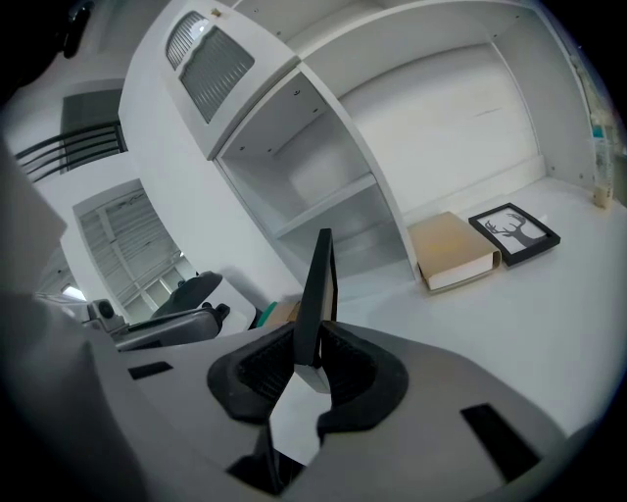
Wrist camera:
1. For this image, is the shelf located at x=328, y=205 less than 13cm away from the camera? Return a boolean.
false
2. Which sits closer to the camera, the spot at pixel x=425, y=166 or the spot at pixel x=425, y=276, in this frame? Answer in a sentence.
That's the spot at pixel x=425, y=276.
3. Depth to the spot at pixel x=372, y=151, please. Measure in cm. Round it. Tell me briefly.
About 39cm.
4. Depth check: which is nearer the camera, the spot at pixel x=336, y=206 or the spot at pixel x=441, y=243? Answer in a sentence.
The spot at pixel x=441, y=243 is the nearer one.
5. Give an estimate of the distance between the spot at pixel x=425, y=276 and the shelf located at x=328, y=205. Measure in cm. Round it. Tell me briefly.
Somewhere around 23cm.
